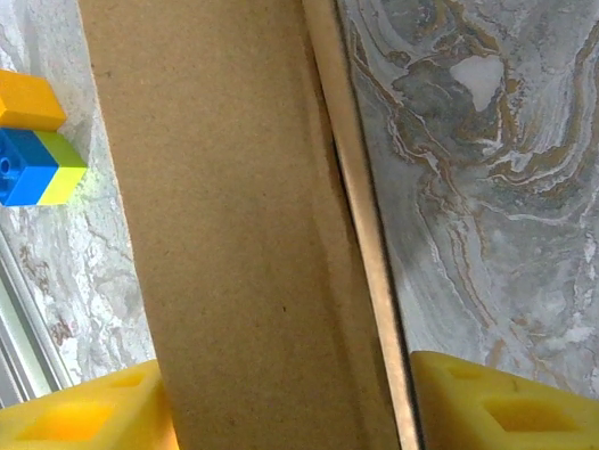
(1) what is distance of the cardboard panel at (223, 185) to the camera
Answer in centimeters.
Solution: I'd estimate 7.4 centimeters.
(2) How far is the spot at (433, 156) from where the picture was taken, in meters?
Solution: Roughly 0.185 meters from the viewpoint.
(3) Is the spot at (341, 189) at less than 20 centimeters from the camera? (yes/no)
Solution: yes
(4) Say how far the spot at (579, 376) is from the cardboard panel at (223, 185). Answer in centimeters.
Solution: Somewhere around 16.6 centimeters.
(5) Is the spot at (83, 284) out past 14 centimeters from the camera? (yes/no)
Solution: yes
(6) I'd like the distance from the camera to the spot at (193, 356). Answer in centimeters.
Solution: The depth is 7.6 centimeters.
